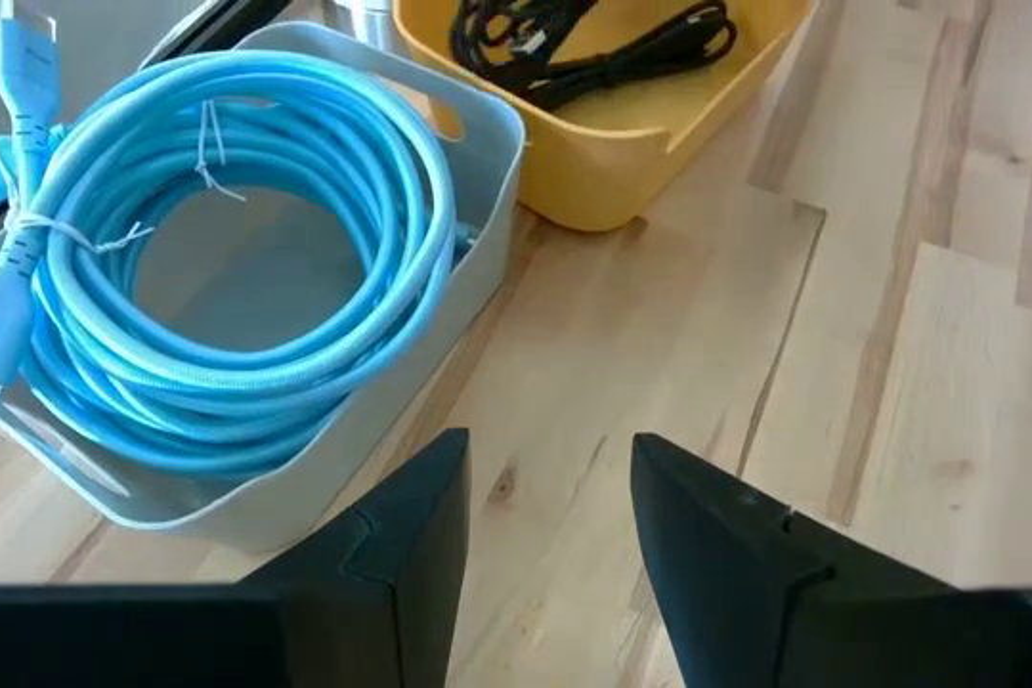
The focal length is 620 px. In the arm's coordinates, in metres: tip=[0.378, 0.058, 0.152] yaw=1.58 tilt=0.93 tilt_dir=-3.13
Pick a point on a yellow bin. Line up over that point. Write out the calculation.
Yellow bin: pixel (614, 144)
Where the gripper would land: (524, 615)
Error right in the image ~ 0.033 m
Error up in the image ~ 0.150 m
Image right, in the arm's axes = (cos(yaw), sin(yaw)) = (cos(1.58), sin(1.58)) = (-0.009, 1.000)
Image up, in the arm's axes = (-sin(yaw), cos(yaw)) = (-1.000, -0.009)
Move = error right * image right + error up * image up = 0.033 * (-0.009, 1.000) + 0.150 * (-1.000, -0.009) = (-0.150, 0.032) m
New position = tip + move = (0.378, 0.058) + (-0.150, 0.032) = (0.228, 0.090) m
Length of the move = sqrt((-0.150)**2 + 0.032**2) = 0.153 m
Lined up before the move (within 0.02 m)? 0.153 >= 0.02, so no
